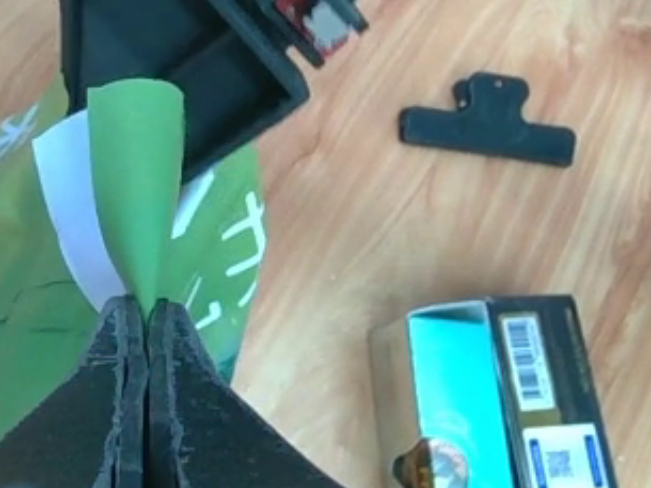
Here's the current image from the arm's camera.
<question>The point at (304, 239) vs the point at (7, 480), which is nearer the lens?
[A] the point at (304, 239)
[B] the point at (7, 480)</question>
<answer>B</answer>
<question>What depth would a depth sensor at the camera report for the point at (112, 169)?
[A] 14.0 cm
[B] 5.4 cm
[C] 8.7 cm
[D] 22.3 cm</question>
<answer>A</answer>
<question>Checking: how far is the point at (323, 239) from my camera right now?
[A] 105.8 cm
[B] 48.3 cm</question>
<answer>B</answer>
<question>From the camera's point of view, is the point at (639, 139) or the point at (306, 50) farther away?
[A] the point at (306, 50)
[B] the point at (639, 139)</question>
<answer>B</answer>
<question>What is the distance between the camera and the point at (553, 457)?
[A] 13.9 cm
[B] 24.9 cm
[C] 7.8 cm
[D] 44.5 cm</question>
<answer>D</answer>
